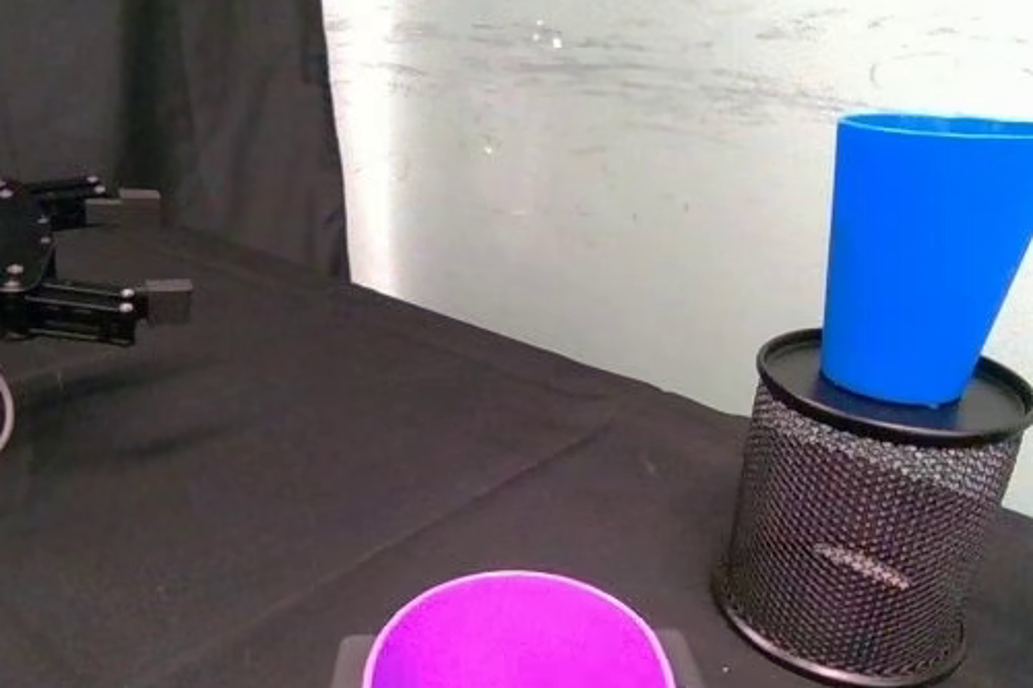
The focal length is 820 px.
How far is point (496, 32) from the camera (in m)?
0.851
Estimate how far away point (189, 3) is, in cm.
83.4
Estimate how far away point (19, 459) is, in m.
0.403
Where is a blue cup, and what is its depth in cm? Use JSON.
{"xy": [943, 197], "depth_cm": 22.2}
